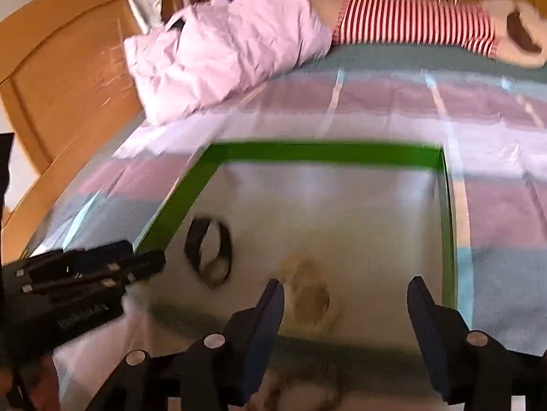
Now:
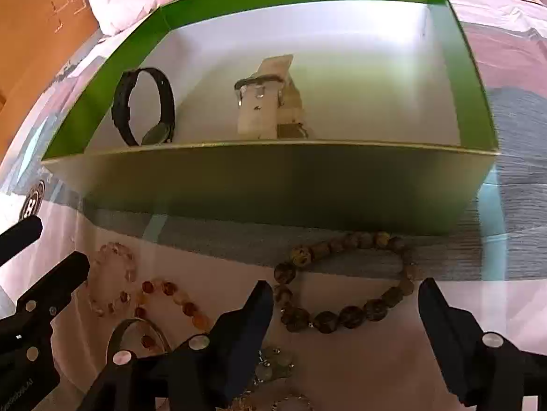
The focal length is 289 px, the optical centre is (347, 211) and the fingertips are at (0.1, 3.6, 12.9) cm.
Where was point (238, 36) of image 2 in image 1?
[277, 180]
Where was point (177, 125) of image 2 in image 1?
[233, 265]
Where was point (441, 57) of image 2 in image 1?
[440, 226]
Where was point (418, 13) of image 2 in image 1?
[427, 177]
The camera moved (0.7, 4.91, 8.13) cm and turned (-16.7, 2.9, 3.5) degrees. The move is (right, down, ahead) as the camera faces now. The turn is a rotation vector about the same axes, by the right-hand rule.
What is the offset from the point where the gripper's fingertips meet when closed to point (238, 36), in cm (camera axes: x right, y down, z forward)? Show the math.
Match in image 1: (277, 180)
Lens distortion: too large to triangulate
Estimated depth ≈ 23.7 cm
Right of the camera ≈ -11.0 cm
Down from the camera ≈ -17.7 cm
From the fingertips = (right, down, depth) - fingertips = (-11.0, -17.7, 23.7) - (0.1, 3.6, 12.9) = (-11.1, -21.3, 10.8) cm
If I closed now, would that point be between the fingertips? no
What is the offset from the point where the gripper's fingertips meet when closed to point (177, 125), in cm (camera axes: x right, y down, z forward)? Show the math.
Match in image 1: (233, 265)
Lens distortion: too large to triangulate
Estimated depth ≈ 20.1 cm
Right of the camera ≈ -14.1 cm
Down from the camera ≈ -7.1 cm
From the fingertips = (right, down, depth) - fingertips = (-14.1, -7.1, 20.1) - (0.1, 3.6, 12.9) = (-14.2, -10.7, 7.2) cm
If I closed now, would that point be between the fingertips? no
